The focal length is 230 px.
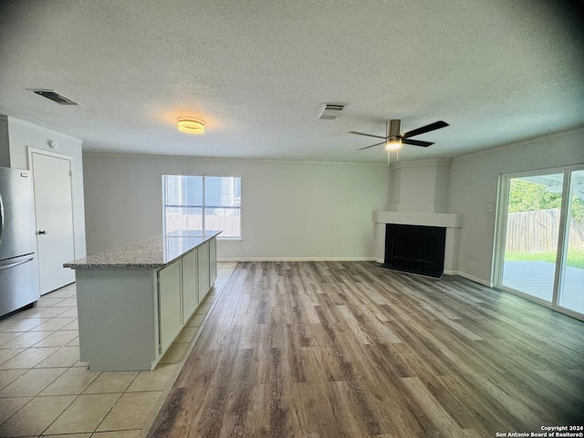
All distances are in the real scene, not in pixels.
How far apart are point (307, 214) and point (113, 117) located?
13.7 feet

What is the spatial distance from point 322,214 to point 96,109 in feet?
15.2

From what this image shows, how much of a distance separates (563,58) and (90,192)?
24.9 feet

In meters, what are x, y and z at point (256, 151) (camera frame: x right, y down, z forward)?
(-0.73, -1.40, 4.69)

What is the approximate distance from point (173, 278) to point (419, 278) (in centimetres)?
448

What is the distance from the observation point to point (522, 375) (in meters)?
1.96

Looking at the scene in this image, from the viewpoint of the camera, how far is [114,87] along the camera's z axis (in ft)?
6.94

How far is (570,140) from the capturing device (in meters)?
3.10

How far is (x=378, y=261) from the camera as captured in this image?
5.90 metres

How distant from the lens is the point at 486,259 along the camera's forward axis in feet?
14.0

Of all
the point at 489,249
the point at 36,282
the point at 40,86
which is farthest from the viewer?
the point at 489,249

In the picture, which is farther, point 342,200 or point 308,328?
point 342,200

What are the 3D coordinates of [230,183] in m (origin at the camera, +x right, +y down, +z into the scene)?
(-1.55, -0.88, 5.70)

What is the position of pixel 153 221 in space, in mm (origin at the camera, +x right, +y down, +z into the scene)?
(-3351, 55, 5500)

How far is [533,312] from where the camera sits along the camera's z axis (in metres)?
3.17

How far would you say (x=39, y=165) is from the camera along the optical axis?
333cm

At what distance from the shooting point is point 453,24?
4.36ft

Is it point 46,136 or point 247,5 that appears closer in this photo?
point 247,5

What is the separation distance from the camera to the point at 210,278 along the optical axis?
3.66 meters

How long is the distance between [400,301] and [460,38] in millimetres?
3182

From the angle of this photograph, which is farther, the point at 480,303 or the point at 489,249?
the point at 489,249

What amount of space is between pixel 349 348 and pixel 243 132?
3.18 metres

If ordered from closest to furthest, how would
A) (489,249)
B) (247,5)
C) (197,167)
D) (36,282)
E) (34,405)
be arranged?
(247,5), (34,405), (36,282), (489,249), (197,167)
